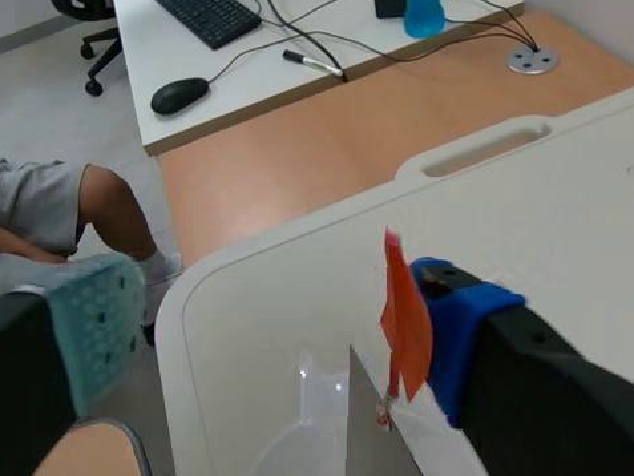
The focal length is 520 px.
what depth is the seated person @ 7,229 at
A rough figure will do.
1.07 m
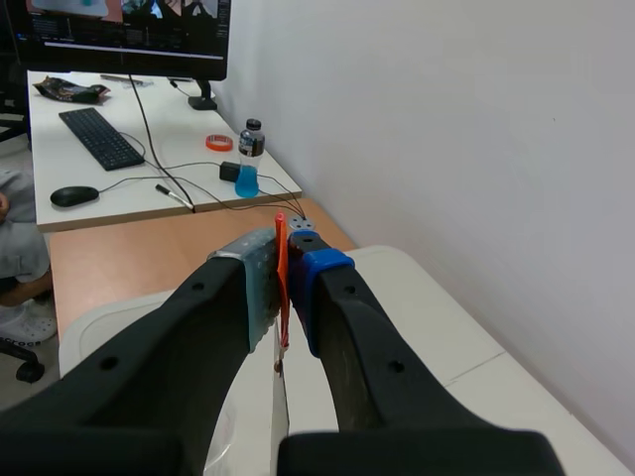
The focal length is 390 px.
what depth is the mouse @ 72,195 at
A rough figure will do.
0.93 m
